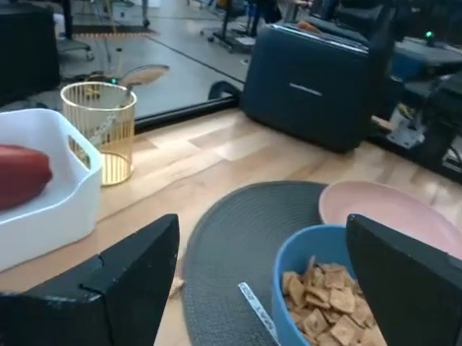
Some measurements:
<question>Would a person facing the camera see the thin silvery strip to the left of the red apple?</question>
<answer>yes</answer>
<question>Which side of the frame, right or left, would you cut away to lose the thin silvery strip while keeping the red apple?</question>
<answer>right</answer>
